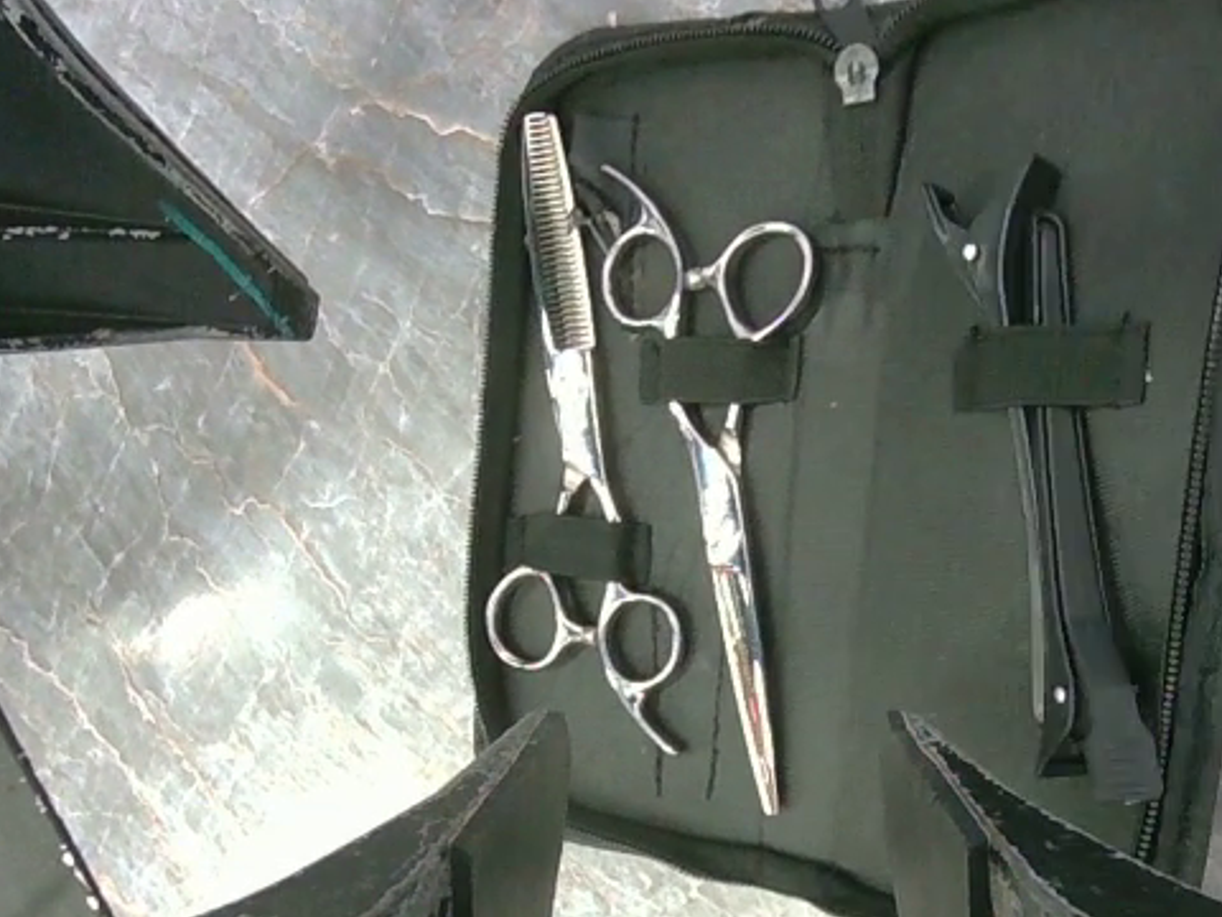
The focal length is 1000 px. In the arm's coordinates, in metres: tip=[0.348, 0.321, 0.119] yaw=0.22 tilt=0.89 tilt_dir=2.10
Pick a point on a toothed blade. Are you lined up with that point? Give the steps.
Toothed blade: pixel (566, 424)
Going straight down, the gripper lands at: (877, 674)
Error right in the picture ≈ -0.082 m
Error up in the picture ≈ 0.064 m
Picture right, in the arm's axes = (cos(yaw), sin(yaw)) = (cos(0.22), sin(0.22)) = (0.976, 0.218)
Picture up, in the arm's axes = (-sin(yaw), cos(yaw)) = (-0.218, 0.976)
Move = error right × picture right + error up × picture up = -0.082 × (0.976, 0.218) + 0.064 × (-0.218, 0.976) = (-0.094, 0.045) m
New position = tip + move = (0.348, 0.321) + (-0.094, 0.045) = (0.254, 0.366) m
Distance to move = √((-0.094)² + 0.045²) = 0.104 m
Lined up (within 0.02 m)? 0.104 ≥ 0.02, so no
